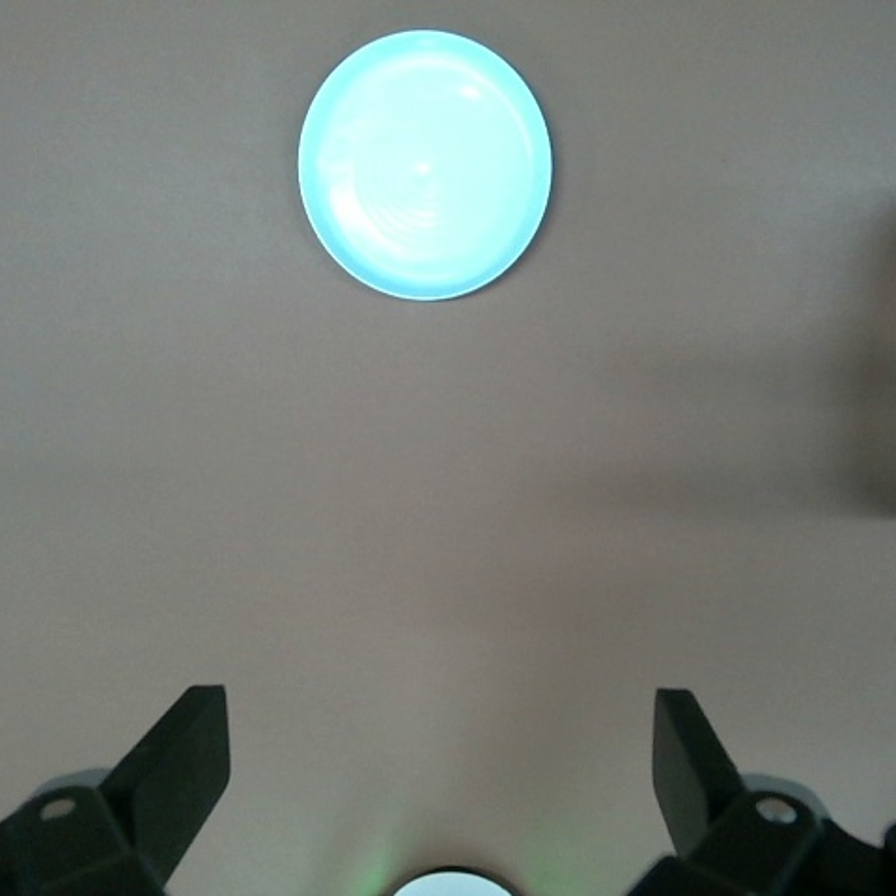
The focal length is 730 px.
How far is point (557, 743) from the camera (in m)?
0.656
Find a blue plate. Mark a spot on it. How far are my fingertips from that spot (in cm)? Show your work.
Where the fingertips would meet: at (440, 729), depth ≈ 16.4 cm
Blue plate: at (424, 154), depth ≈ 53.2 cm
Ahead = object depth - fingertip depth = 53.2 - 16.4 = 36.8 cm
Right of the fingertips ≈ -3.5 cm
Down from the fingertips ≈ -28.5 cm
Straight-line distance = sqrt(ahead^2 + right^2 + down^2) = sqrt(36.8^2 + (-3.5)^2 + (-28.5)^2) = 46.7 cm
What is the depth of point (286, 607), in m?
0.633
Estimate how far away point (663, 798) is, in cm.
14.1
